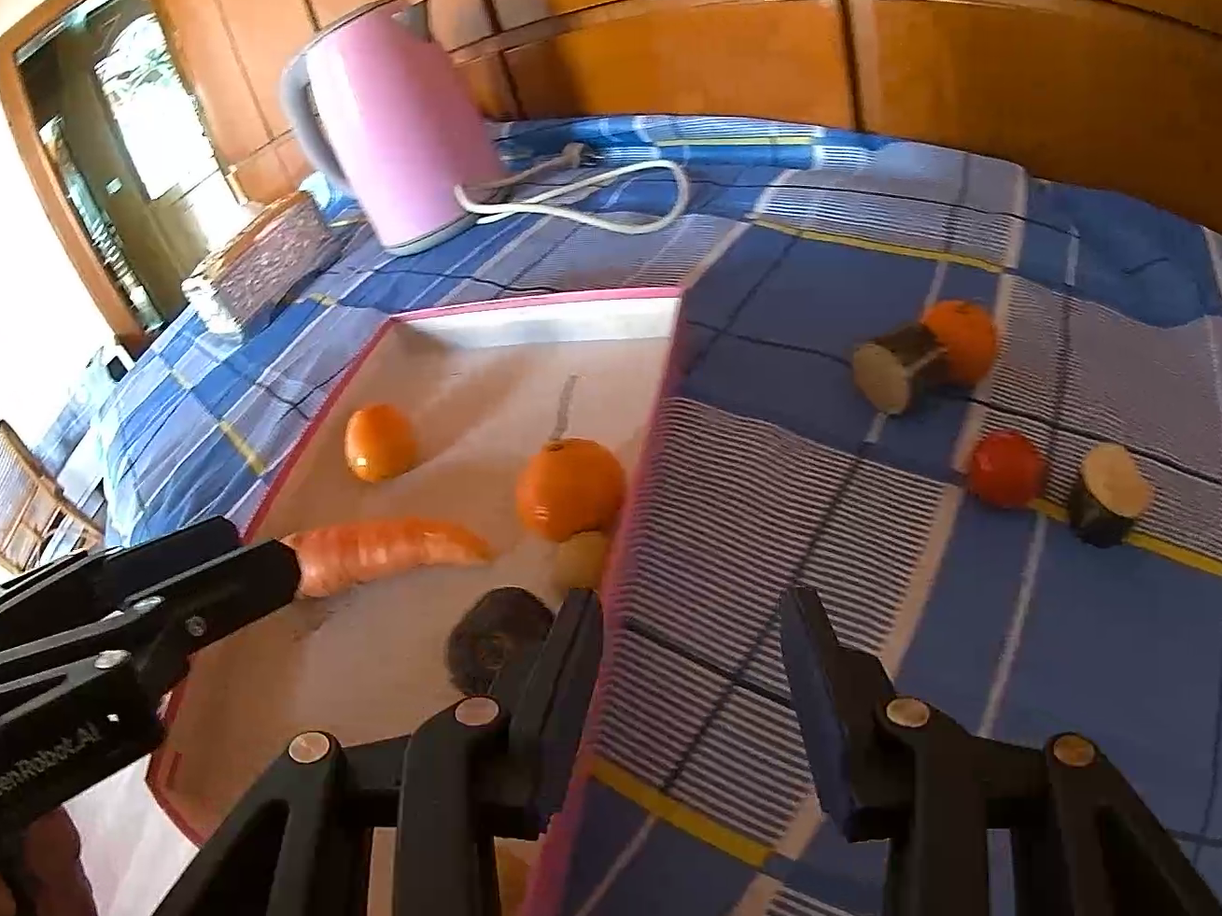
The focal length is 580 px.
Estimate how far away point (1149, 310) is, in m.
0.25
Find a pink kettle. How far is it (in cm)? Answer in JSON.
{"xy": [400, 132], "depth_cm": 39.6}
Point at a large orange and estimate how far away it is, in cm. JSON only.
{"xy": [964, 331], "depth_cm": 22.5}
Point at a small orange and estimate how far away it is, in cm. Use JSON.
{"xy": [570, 486], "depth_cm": 19.7}
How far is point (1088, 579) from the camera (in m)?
0.17
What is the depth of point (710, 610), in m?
0.19
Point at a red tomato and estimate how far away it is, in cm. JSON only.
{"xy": [1006, 469], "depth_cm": 18.7}
